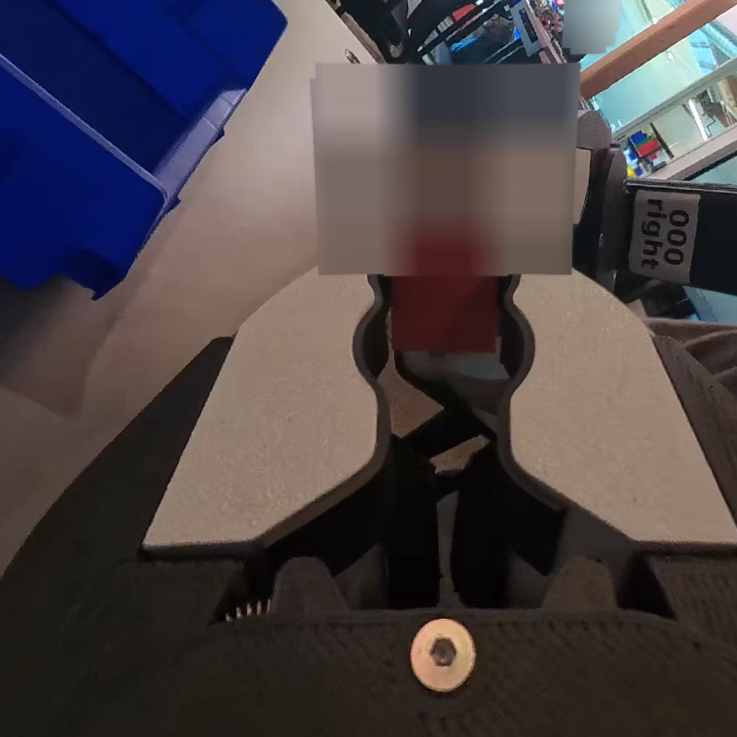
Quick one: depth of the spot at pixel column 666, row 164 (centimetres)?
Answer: 413.8 centimetres or so.
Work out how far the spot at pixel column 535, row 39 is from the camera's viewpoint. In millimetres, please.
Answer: Roughly 2886 millimetres from the viewpoint.
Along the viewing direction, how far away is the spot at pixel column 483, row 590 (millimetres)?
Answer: The spot at pixel column 483, row 590 sits about 407 millimetres away.
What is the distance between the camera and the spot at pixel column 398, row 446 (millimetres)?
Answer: 549 millimetres or so.
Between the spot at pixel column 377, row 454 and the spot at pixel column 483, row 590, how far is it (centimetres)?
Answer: About 37.0 centimetres.
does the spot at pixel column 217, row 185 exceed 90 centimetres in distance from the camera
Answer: no
